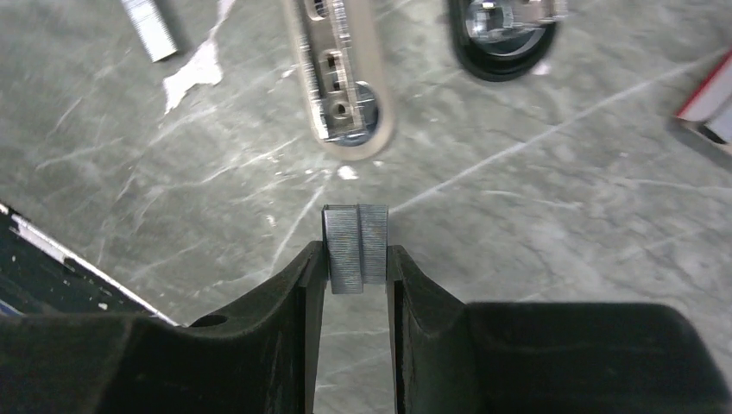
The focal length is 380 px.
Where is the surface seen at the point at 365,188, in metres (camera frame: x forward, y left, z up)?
(0.179, 0.003, 0.008)

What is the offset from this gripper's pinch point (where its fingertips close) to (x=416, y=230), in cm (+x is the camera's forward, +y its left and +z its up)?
(3.5, -2.7, 0.6)

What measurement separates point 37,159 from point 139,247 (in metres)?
0.065

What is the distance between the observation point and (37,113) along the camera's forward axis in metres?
0.180

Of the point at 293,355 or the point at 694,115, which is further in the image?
the point at 694,115

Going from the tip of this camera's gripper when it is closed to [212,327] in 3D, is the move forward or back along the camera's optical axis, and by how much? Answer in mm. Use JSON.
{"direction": "back", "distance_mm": 80}

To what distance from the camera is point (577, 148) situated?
16.5 centimetres

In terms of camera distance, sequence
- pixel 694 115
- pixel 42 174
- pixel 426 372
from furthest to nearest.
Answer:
pixel 42 174, pixel 694 115, pixel 426 372

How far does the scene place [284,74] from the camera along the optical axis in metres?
0.165

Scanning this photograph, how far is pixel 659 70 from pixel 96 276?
11.62 inches

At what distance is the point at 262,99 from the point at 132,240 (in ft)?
0.353

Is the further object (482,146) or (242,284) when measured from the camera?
(242,284)

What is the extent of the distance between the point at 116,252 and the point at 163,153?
0.067 m

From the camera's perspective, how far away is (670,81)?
153 millimetres

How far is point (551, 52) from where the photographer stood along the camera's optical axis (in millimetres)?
153

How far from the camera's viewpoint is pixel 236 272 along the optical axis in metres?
0.200

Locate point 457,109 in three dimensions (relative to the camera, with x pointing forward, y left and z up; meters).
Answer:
(0.164, -0.037, 0.042)

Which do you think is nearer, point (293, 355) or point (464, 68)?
point (293, 355)

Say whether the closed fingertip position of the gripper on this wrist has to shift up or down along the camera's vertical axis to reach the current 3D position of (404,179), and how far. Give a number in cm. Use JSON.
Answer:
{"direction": "up", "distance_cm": 3.1}

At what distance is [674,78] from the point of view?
0.153 metres

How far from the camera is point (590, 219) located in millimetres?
175

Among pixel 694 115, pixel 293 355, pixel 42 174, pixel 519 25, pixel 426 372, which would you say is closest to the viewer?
pixel 426 372

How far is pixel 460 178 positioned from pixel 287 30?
0.100 metres

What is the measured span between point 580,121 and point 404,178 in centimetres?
8.0

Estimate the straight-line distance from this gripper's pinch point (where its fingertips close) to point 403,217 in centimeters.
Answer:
4.1

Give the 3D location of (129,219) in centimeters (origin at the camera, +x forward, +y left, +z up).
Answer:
(19.5, 12.8, -0.7)

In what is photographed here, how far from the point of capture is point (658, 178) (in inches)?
6.56
